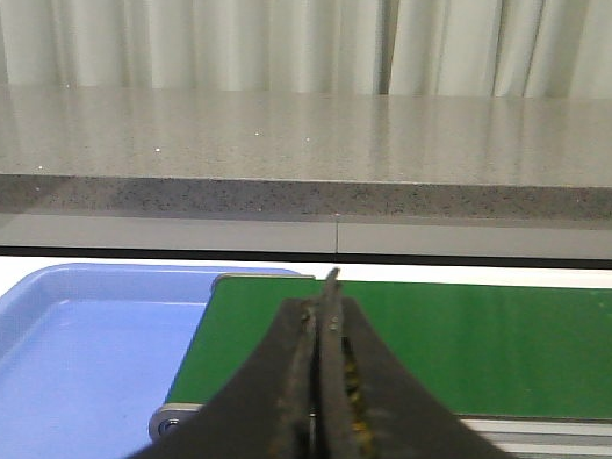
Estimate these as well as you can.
Operator: Now find how far point <513, 215> is from point <105, 399>. Use cm. Digits only.
Robot: 43.7
Operator: Now find how far point <580, 373> is from point <296, 444>. Use cm. Digits only.
Robot: 32.3
Operator: Now find how far point <120, 212> is from point <360, 395>. Use cm. Digits only.
Robot: 58.2
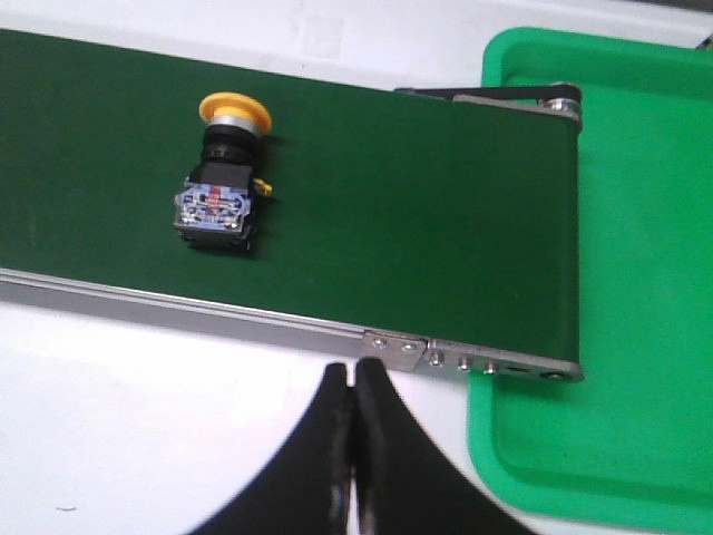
Operator: Now find how far point <126, 167> is from point <506, 465>. Use cm. Digits only.
Robot: 26.5
Operator: Now find how far point <564, 359> is from point <553, 433>. Use cm. Digits only.
Robot: 7.4
Operator: Now find how far point <604, 216> is from point <370, 217>. Use cm. Digits only.
Robot: 18.9
